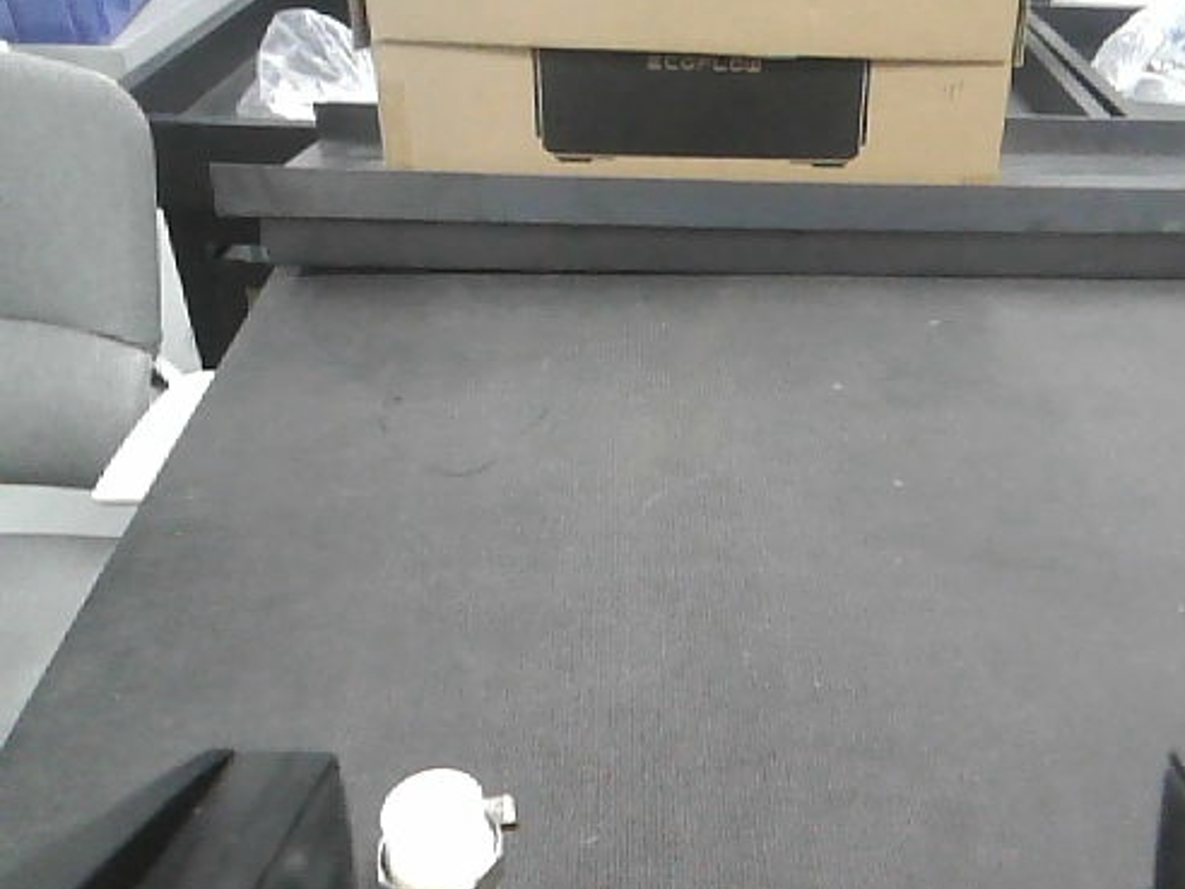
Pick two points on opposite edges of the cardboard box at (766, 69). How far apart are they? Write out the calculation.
Physical size ≈ 46.2 cm
Edges: (379, 69), (1010, 69)
Size in pixels = 1010 − 379 = 631 px
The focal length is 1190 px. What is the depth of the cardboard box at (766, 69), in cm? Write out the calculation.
Depth = focal length × physical size ÷ size in pixels = 1190 × 46.2 ÷ 631 = 87.1 cm
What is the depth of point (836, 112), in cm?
90.2
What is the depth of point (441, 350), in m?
0.827
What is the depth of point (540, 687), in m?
0.562
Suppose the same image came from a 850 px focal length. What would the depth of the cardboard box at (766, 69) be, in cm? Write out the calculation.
Depth = focal length × physical size ÷ size in pixels = 850 × 46.2 ÷ 631 = 62.2 cm
